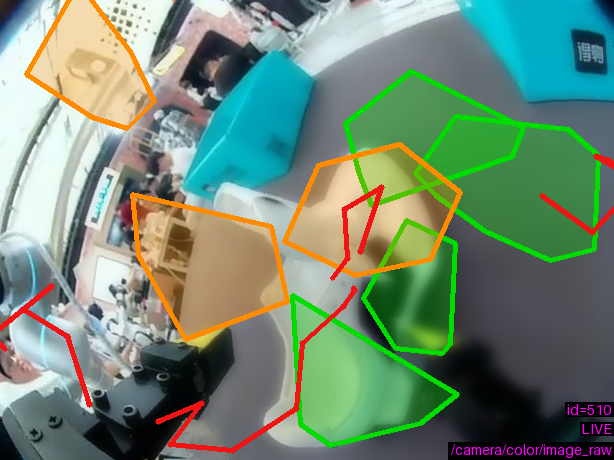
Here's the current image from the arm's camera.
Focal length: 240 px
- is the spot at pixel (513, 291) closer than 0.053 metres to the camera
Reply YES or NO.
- NO
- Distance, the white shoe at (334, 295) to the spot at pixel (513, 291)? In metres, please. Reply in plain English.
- roughly 0.149 metres
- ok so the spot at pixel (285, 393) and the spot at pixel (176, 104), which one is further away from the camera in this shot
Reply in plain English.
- The spot at pixel (176, 104) is deeper.
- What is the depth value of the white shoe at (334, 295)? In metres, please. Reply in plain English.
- Roughly 0.141 metres from the viewpoint.
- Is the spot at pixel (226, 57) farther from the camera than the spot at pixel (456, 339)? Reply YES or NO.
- YES
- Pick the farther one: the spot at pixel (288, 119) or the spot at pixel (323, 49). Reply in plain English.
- the spot at pixel (323, 49)
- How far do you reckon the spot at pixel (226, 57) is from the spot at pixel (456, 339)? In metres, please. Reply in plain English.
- Best guess: 2.251 metres.
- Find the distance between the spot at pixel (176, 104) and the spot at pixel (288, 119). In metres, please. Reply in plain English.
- roughly 6.248 metres
